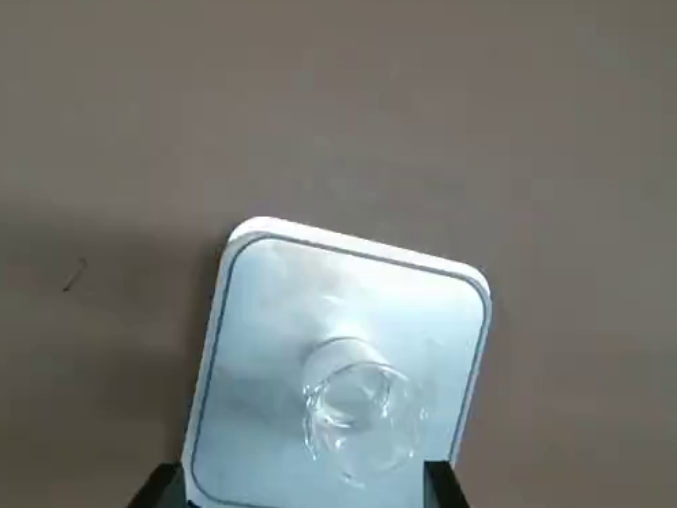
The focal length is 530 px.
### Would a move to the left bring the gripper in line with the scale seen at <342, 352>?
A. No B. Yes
A. No

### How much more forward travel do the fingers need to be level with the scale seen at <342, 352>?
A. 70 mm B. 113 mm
B. 113 mm

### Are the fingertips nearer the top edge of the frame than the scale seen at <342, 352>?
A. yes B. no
B. no

